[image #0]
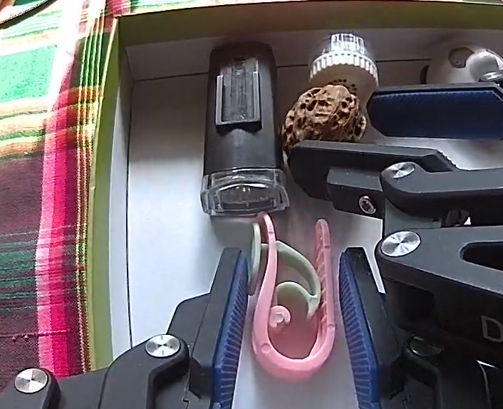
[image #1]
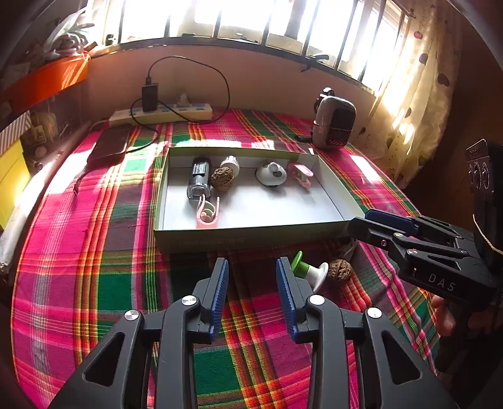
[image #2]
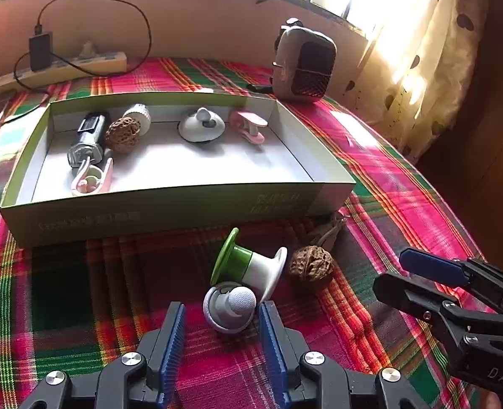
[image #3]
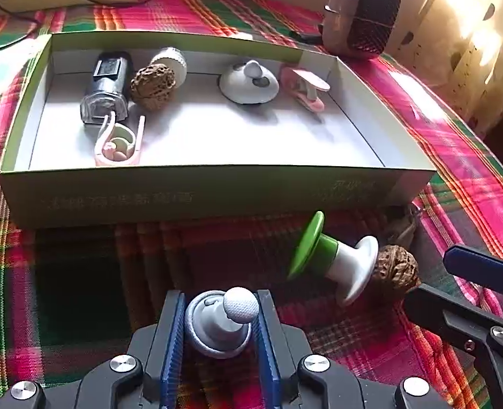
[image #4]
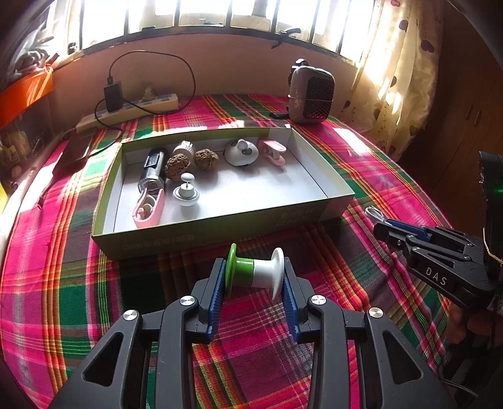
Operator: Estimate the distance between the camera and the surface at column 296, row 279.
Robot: 9.5 cm
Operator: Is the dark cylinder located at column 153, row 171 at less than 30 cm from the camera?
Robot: Yes
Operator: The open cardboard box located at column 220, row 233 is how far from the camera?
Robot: 15.1 cm
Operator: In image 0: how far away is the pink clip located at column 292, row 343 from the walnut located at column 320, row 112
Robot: 7.2 cm
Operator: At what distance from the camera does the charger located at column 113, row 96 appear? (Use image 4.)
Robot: 28.8 cm
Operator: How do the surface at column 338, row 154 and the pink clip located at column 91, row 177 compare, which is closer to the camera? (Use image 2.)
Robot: The pink clip located at column 91, row 177
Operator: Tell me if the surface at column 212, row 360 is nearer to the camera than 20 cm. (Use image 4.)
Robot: Yes
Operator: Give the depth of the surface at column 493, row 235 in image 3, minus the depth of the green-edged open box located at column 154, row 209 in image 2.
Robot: 10.7 cm
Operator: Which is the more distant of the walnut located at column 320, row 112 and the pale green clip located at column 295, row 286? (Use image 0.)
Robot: The walnut
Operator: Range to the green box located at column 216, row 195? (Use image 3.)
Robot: 14.5 cm
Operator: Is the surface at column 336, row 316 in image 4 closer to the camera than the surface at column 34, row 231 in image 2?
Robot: Yes
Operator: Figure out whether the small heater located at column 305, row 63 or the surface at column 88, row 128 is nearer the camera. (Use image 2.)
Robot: The surface at column 88, row 128
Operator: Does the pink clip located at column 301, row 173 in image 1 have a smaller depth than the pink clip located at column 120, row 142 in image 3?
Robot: No
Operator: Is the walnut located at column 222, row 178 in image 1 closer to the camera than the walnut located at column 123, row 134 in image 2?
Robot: No
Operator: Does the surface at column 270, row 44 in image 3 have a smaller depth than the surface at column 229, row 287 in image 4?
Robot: No
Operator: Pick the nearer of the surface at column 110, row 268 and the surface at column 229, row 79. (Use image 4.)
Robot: The surface at column 110, row 268
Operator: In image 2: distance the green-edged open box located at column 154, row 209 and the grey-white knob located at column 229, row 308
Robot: 6.9 cm
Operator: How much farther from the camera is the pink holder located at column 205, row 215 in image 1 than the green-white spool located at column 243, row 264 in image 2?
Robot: 6.7 cm
